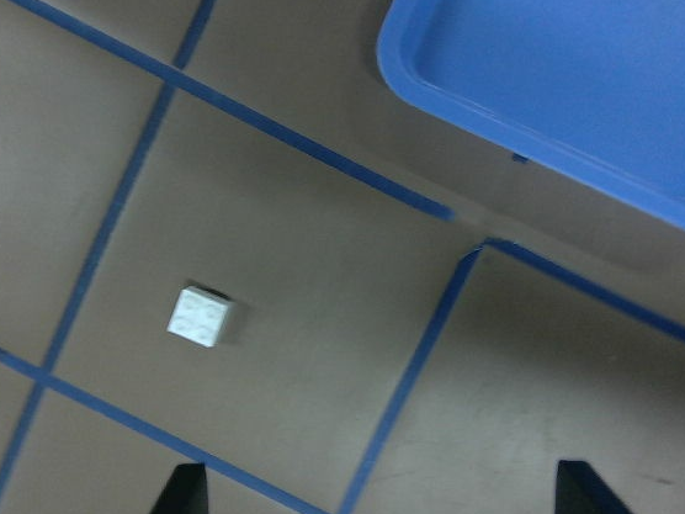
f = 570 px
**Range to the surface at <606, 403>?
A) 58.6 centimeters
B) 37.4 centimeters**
B

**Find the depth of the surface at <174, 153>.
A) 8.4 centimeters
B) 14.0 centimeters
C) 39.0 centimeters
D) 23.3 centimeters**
C

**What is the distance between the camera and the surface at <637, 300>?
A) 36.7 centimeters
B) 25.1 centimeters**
A

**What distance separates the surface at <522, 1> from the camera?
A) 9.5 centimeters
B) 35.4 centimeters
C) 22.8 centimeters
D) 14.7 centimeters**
B

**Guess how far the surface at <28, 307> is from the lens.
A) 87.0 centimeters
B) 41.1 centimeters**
B

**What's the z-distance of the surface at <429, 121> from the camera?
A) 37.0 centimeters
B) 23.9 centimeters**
A

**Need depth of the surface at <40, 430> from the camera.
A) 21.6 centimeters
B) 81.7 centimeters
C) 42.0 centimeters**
C

